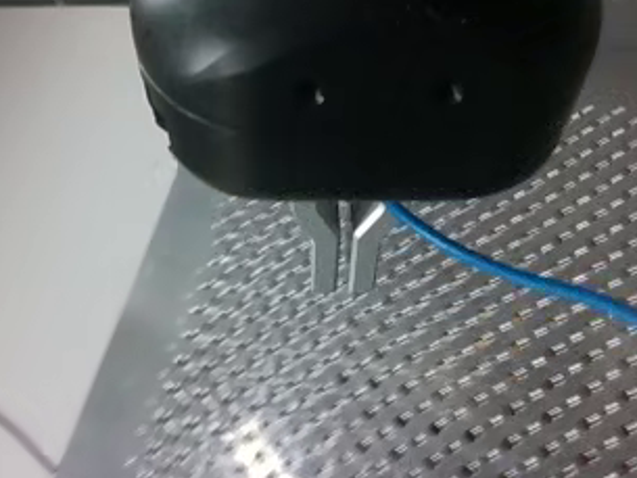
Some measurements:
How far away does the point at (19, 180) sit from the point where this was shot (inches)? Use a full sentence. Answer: The distance between the lens and the point at (19, 180) is 21.7 in.
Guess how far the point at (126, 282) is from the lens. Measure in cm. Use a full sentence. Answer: The estimated depth of the point at (126, 282) from the camera is 47.1 cm.
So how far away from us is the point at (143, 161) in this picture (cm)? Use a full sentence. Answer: The z-distance from the camera to the point at (143, 161) is 53.2 cm.
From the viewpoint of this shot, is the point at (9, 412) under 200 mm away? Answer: No
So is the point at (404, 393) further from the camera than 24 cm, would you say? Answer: Yes
